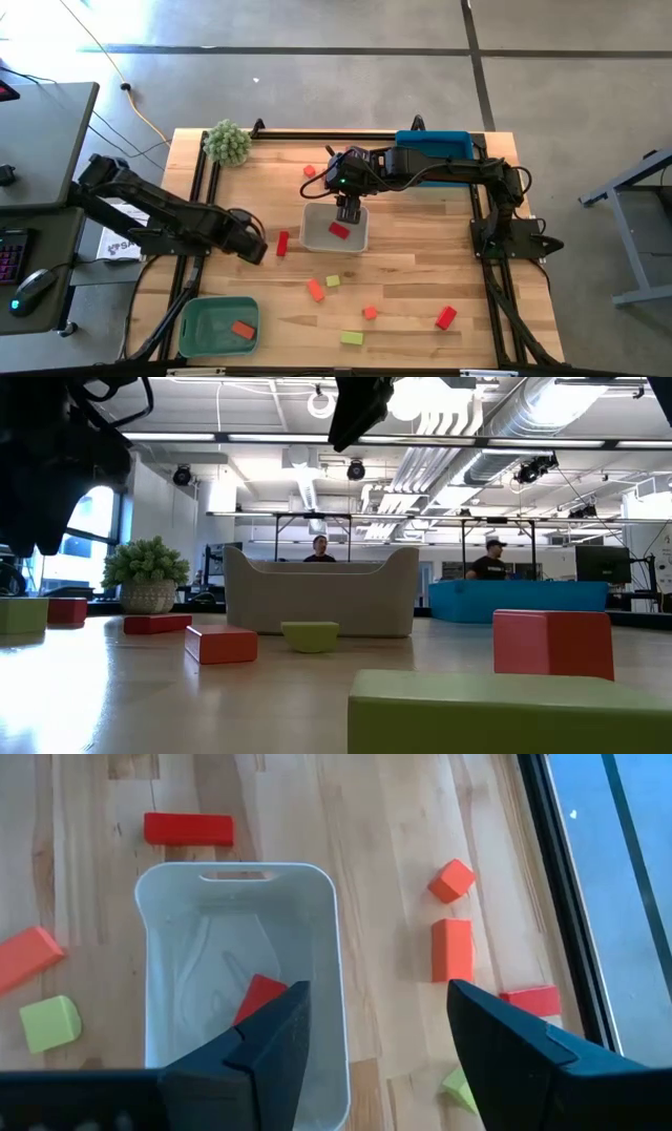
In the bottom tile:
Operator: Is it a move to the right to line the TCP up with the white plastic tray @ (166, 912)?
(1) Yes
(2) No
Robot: (2)
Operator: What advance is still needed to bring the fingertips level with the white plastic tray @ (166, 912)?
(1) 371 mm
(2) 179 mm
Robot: (2)
